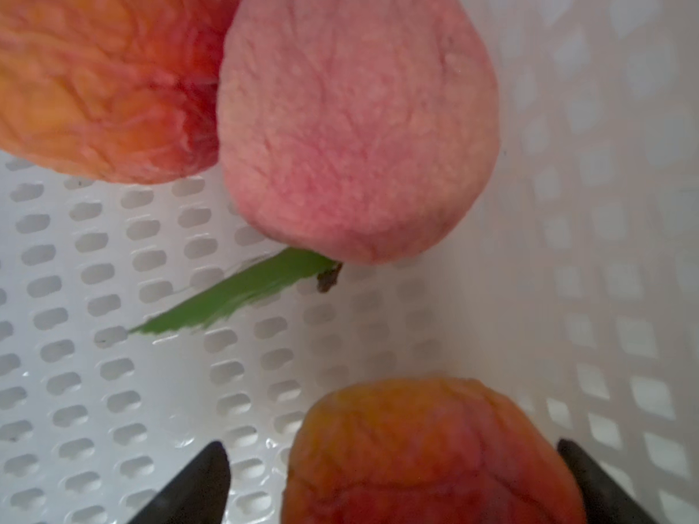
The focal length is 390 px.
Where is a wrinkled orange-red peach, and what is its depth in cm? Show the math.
Position in the image: (427, 490)
Edge pixels: (287, 484), (576, 484)
Span in the image = 576 − 287 = 289 px
Actual span ≈ 5.5 cm
Depth = focal length × actual span ÷ span in the image = 390 × 5.5 ÷ 289 = 7.4 cm
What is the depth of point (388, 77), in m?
0.066
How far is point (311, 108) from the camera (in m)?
0.068
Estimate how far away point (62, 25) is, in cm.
6.5
